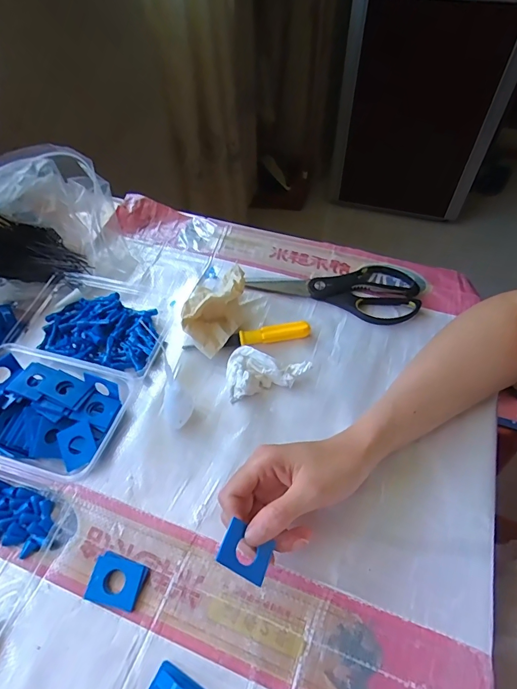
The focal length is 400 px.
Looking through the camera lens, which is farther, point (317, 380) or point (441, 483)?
point (317, 380)

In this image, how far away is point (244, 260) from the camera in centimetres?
55.0

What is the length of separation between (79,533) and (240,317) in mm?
279

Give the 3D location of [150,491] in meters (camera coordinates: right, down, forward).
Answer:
(-0.099, 0.135, 0.372)

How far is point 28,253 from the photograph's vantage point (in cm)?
52.0

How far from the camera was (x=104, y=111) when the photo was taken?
1.214m

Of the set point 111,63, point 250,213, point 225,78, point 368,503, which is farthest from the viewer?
point 250,213

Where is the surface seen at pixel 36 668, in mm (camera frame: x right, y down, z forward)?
(-165, 241, 301)

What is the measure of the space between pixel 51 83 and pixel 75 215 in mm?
867

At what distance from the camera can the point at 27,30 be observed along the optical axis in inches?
38.91

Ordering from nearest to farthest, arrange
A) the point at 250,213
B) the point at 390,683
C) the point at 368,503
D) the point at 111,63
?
the point at 390,683, the point at 368,503, the point at 111,63, the point at 250,213

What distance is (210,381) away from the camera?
1.446 feet

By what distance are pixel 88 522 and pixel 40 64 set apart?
123.1cm

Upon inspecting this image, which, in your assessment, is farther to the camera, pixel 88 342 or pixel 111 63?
pixel 111 63

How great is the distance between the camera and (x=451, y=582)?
0.328 metres

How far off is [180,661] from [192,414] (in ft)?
0.651

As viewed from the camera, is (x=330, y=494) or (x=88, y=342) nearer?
(x=330, y=494)

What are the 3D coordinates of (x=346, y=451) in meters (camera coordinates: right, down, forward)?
(0.073, 0.087, 0.331)

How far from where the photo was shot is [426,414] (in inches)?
14.51

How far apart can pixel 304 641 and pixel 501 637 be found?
0.636 feet

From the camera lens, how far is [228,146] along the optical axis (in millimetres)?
1459

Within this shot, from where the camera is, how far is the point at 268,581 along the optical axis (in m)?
0.327

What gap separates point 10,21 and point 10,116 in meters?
0.249
